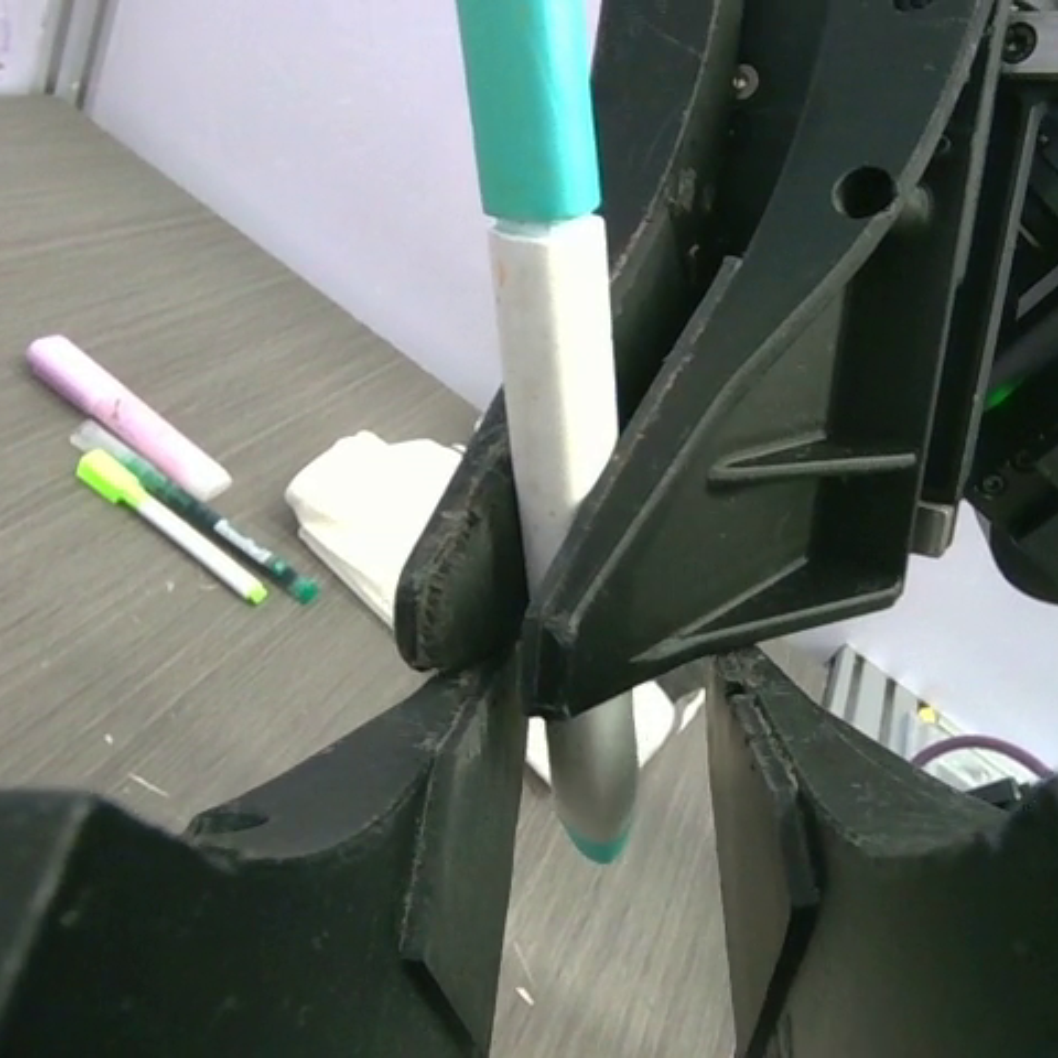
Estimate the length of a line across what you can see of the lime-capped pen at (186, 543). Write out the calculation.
Real span ≈ 10.7 cm
Edge pixels: (82, 456), (259, 603)
Apparent span = √((259 − 82)² + (603 − 456)²) = 230 px
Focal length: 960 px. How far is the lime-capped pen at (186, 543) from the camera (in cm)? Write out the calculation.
Distance from the camera = focal length × real span ÷ apparent span = 960 × 10.7 ÷ 230 = 44.7 cm
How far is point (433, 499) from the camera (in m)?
0.52
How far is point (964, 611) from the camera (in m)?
0.68
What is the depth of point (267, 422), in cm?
55.1
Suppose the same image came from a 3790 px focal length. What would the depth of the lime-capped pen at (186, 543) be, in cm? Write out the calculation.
Distance from the camera = focal length × real span ÷ apparent span = 3790 × 10.7 ÷ 230 = 176.3 cm
